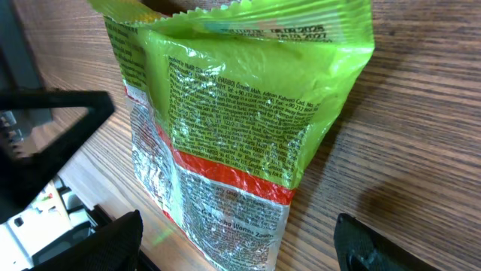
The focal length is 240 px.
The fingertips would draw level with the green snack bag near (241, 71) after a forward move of 0.6 in.
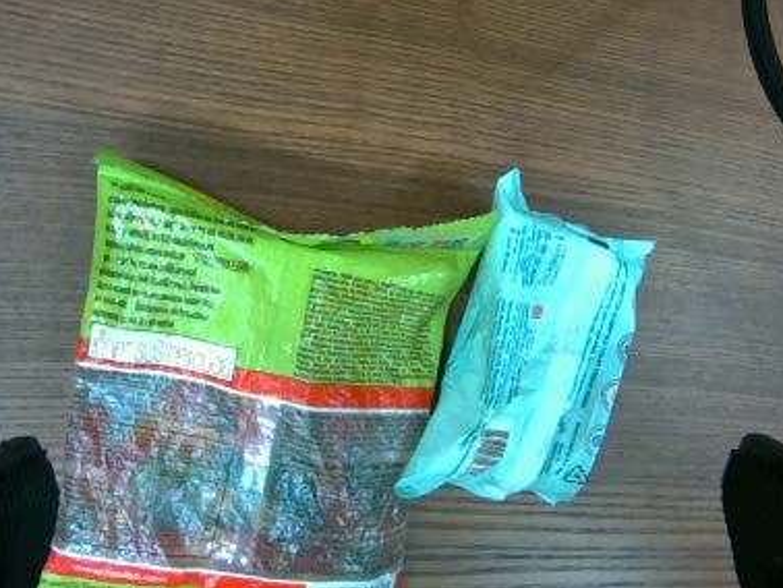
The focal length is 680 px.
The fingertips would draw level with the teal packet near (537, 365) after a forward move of 5.2 in.
